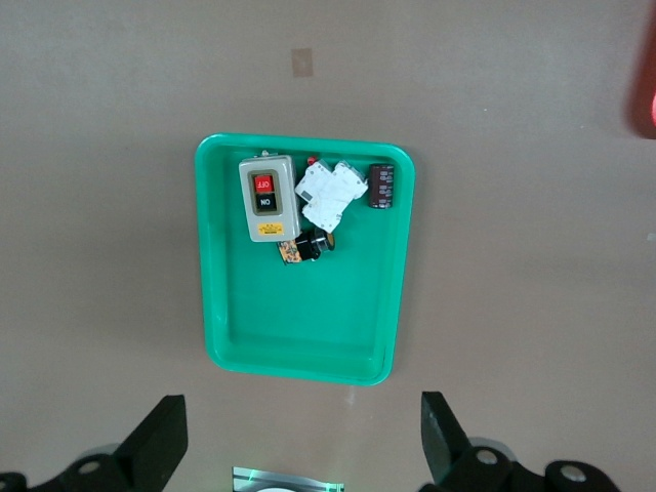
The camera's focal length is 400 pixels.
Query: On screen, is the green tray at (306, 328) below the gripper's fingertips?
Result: No.
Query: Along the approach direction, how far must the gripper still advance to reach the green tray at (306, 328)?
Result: 15.8 in.
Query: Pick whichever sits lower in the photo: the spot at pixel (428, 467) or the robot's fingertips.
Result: The spot at pixel (428, 467).
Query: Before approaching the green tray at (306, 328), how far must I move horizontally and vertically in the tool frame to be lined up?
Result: 1.0 in to the left and 3.4 in down.
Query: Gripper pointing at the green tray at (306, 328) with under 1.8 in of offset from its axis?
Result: No.
